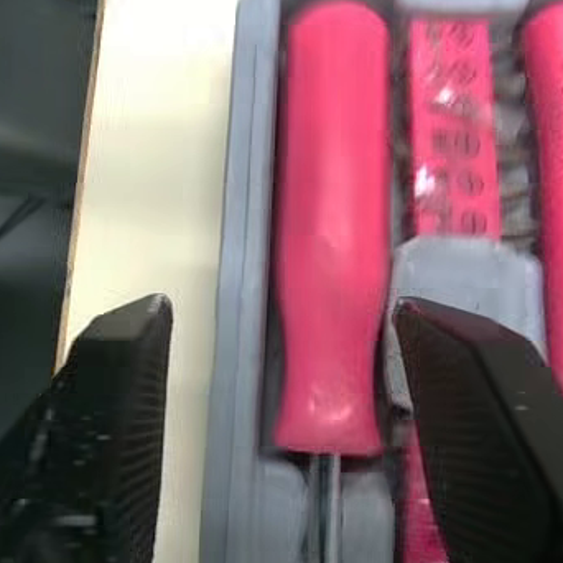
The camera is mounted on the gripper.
Side to side, the width of the smooth pink screwdriver handle at <331, 172> is about 21 millimetres.
Measured along its longest side, the smooth pink screwdriver handle at <331, 172> is about 87 millimetres.
The depth of the smooth pink screwdriver handle at <331, 172> is 125 millimetres.
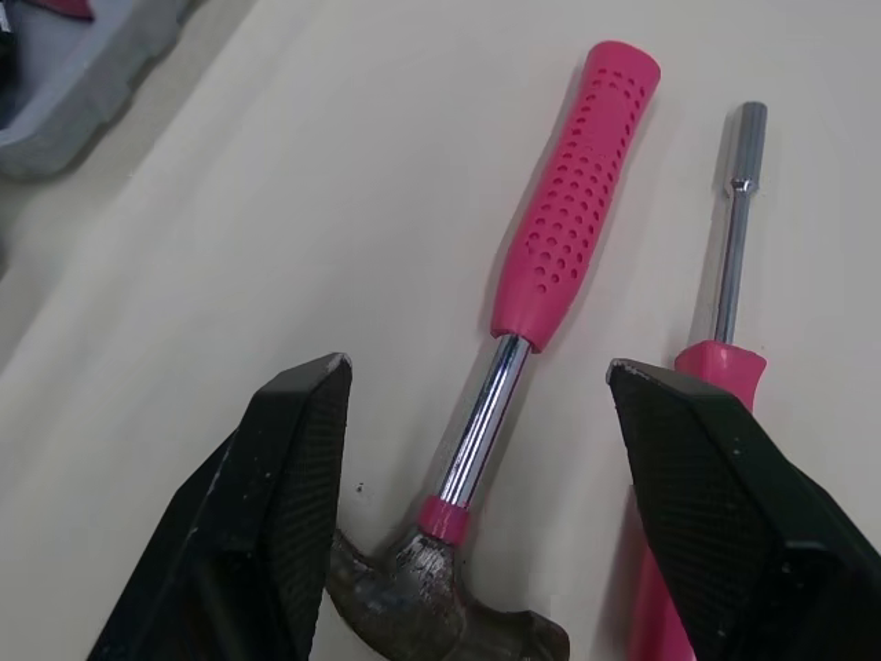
The depth of the pink-handled driver at <733, 368> is 132 millimetres.
